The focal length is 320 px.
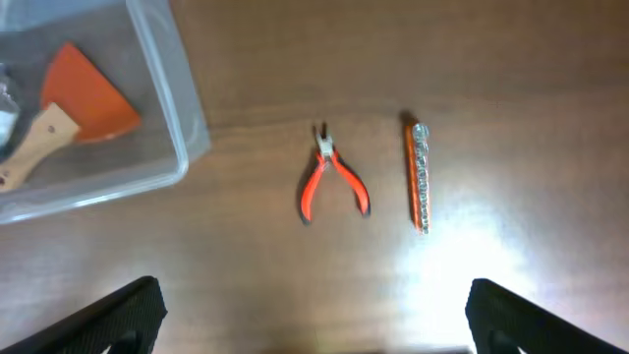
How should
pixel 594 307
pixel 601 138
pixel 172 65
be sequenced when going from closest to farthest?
1. pixel 172 65
2. pixel 601 138
3. pixel 594 307

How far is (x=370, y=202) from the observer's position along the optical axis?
14.17 inches

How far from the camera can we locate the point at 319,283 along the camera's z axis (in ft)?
1.275

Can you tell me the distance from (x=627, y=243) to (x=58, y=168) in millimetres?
659

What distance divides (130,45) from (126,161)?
0.406 ft

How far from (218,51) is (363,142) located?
17.6 cm

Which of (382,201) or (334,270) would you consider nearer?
(382,201)

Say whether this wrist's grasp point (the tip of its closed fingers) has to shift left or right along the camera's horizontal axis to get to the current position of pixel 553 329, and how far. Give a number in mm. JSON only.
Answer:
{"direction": "right", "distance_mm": 49}

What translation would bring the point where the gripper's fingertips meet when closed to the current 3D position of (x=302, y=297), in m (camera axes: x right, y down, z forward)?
(-0.012, 0.115, 0.299)

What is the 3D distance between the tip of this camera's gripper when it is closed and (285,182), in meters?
0.265

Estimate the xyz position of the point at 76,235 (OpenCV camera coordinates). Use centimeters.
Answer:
(-28.4, 7.2, 38.1)

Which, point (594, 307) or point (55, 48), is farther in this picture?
point (594, 307)

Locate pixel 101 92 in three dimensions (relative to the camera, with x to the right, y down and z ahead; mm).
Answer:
(-218, -86, 329)

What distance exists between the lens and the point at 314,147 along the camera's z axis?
34.6 cm

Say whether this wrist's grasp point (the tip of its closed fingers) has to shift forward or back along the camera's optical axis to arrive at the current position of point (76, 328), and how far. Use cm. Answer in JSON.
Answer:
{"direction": "back", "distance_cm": 3.2}

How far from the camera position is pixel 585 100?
327mm

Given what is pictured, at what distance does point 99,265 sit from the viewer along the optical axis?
390 mm

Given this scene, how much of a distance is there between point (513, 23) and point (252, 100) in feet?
0.890

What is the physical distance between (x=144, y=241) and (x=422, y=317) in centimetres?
35.3

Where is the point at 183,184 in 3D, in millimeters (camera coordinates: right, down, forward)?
(-145, 9, 361)

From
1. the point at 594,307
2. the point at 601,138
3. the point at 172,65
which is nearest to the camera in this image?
the point at 172,65

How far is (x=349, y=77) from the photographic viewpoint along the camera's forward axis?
0.327m

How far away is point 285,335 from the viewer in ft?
1.343

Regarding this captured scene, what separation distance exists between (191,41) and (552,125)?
15.22 inches

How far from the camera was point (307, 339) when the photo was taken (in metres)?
0.410

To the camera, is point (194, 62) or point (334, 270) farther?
point (334, 270)

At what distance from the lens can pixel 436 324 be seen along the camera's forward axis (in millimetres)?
400
